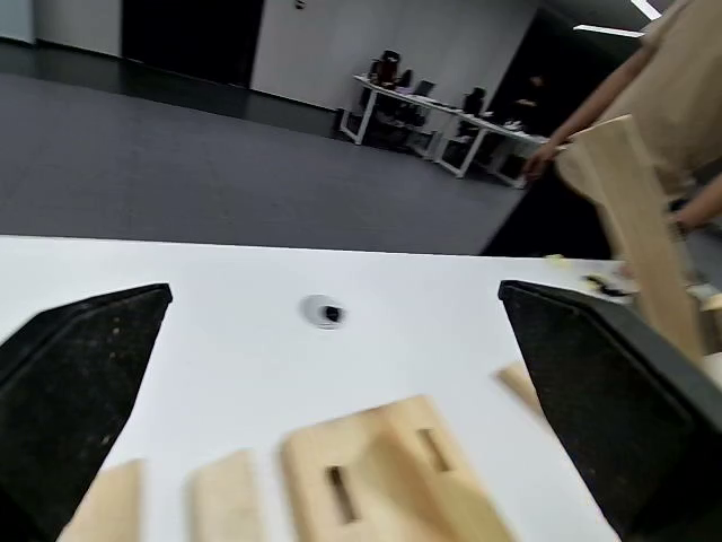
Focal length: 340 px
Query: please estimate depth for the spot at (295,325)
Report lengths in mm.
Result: 382 millimetres.
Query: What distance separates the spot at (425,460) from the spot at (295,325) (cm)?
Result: 19.2 centimetres.
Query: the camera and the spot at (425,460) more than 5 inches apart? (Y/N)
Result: Y.
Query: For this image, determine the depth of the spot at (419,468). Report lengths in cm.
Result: 25.9 centimetres.
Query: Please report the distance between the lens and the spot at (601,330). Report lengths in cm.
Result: 6.1 centimetres.
